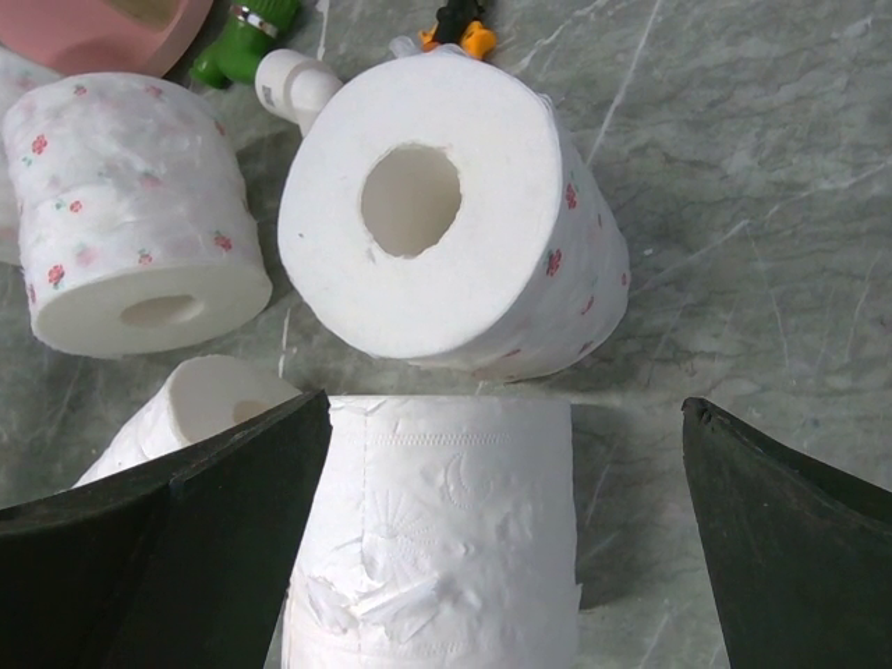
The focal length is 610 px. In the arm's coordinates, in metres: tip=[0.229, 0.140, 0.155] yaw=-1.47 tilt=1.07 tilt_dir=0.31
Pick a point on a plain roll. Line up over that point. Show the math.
Plain roll: pixel (432, 588)
Going straight down, the gripper lands at: (628, 418)
Offset right in the picture ≈ -0.043 m
Offset up in the picture ≈ -0.056 m
Picture right, in the arm's axes = (cos(yaw), sin(yaw)) = (cos(-1.47), sin(-1.47)) = (0.101, -0.995)
Picture up, in the arm's axes = (-sin(yaw), cos(yaw)) = (0.995, 0.101)
Move = offset right · picture right + offset up · picture up = -0.043 · (0.101, -0.995) + (-0.056) · (0.995, 0.101) = (-0.060, 0.037) m
New position = tip + move = (0.229, 0.140) + (-0.060, 0.037) = (0.169, 0.177) m
Length of the move = √((-0.060)² + 0.037²) = 0.070 m
Lined up already (within 0.02 m)? 0.070 ≥ 0.02, so no
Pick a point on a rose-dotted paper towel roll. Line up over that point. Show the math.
Rose-dotted paper towel roll: pixel (141, 257)
Going straight down, the gripper lands at: (628, 418)
Offset right in the picture ≈ -0.204 m
Offset up in the picture ≈ 0.074 m
Picture right, in the arm's axes = (cos(yaw), sin(yaw)) = (cos(-1.47), sin(-1.47)) = (0.101, -0.995)
Picture up, in the arm's axes = (-sin(yaw), cos(yaw)) = (0.995, 0.101)
Move = offset right · picture right + offset up · picture up = -0.204 · (0.101, -0.995) + 0.074 · (0.995, 0.101) = (0.053, 0.210) m
New position = tip + move = (0.229, 0.140) + (0.053, 0.210) = (0.282, 0.350) m
Length of the move = √(0.053² + 0.210²) = 0.217 m
Lined up already (within 0.02 m)? 0.217 ≥ 0.02, so no
